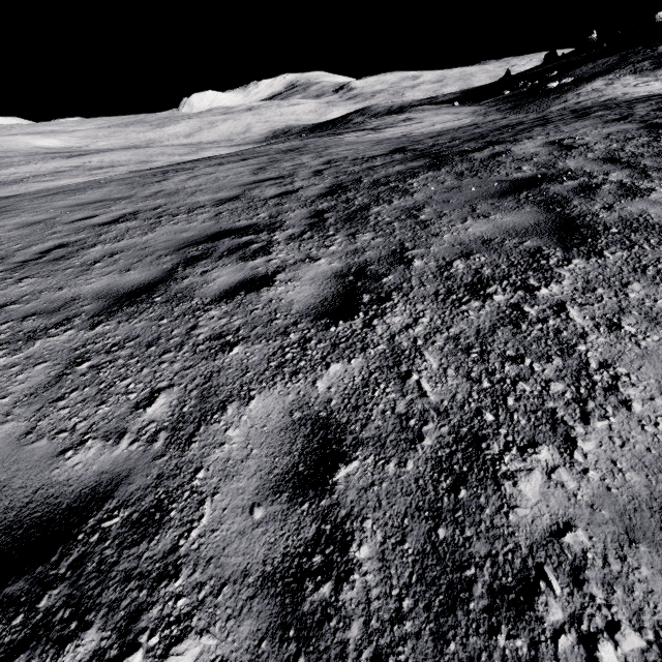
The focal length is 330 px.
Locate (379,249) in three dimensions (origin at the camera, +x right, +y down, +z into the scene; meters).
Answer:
(0.50, -0.84, 3.41)

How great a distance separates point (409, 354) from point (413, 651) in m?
1.32

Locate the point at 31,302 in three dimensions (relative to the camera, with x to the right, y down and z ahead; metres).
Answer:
(-3.12, -0.30, 3.44)

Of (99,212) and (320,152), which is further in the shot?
(320,152)

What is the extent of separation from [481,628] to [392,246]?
3.01 metres

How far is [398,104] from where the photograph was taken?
74.6m

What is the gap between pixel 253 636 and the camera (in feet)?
3.34

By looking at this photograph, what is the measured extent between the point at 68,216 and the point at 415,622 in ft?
29.6

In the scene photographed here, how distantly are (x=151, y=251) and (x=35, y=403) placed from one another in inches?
112

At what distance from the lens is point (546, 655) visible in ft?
2.97

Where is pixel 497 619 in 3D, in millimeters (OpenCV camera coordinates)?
(492, 853, 980)

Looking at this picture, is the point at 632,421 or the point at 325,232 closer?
the point at 632,421

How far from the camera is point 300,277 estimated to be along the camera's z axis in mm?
3107

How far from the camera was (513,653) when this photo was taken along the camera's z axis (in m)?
0.92

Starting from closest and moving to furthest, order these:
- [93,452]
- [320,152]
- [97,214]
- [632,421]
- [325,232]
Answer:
[632,421] → [93,452] → [325,232] → [97,214] → [320,152]

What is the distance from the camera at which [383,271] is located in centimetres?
297

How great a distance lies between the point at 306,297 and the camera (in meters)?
2.76

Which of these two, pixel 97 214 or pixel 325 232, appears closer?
pixel 325 232

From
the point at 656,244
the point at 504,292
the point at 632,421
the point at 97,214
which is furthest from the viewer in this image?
the point at 97,214

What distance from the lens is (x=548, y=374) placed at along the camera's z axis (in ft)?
5.55

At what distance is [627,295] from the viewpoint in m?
2.11

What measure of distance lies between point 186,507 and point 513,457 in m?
1.38

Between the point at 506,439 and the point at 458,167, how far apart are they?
582cm
